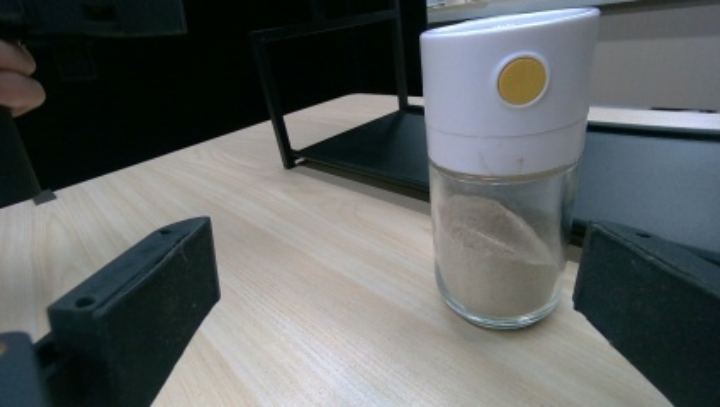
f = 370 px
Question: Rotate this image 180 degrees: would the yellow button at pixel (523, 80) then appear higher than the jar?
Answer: No

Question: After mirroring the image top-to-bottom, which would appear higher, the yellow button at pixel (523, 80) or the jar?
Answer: The jar

